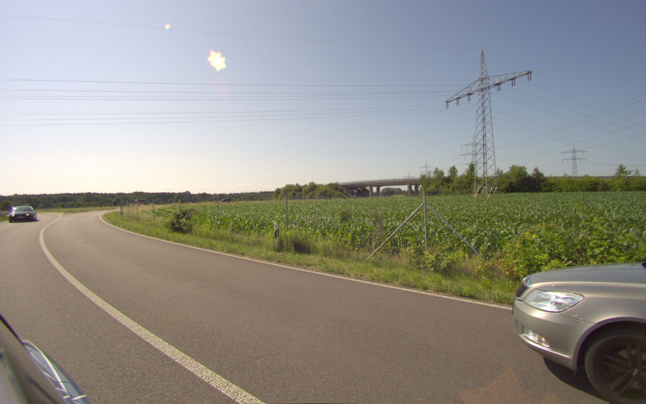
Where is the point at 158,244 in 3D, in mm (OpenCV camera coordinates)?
(-6434, 1734, 13589)

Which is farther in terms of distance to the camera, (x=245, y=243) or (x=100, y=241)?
(x=100, y=241)

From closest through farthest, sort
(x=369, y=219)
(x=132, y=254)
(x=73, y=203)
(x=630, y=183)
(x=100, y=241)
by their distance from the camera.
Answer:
(x=132, y=254) → (x=100, y=241) → (x=369, y=219) → (x=73, y=203) → (x=630, y=183)

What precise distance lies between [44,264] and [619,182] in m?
101

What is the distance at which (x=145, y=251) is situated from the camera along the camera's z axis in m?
11.5

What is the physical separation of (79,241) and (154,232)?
4192 mm

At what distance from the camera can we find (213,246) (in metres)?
12.5

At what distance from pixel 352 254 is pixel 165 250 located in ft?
22.2

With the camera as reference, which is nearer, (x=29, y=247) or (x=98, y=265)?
(x=98, y=265)

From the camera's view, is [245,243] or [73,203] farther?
[73,203]

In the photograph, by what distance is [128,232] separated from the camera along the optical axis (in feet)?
65.9

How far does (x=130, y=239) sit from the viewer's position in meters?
15.9

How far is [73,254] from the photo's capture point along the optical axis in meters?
10.7

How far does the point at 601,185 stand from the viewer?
78080mm

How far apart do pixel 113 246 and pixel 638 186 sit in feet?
324

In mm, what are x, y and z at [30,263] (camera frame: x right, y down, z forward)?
(-7687, 1636, 8977)

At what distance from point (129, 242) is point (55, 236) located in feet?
18.6

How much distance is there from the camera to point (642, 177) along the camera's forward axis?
73.5m

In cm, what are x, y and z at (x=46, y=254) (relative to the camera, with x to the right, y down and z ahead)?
(-871, 167, 1079)

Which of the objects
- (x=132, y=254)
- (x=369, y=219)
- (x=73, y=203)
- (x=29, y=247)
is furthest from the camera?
(x=73, y=203)

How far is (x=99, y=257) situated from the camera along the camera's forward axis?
10097 millimetres

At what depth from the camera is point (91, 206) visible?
6377cm

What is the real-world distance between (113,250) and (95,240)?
4.97m
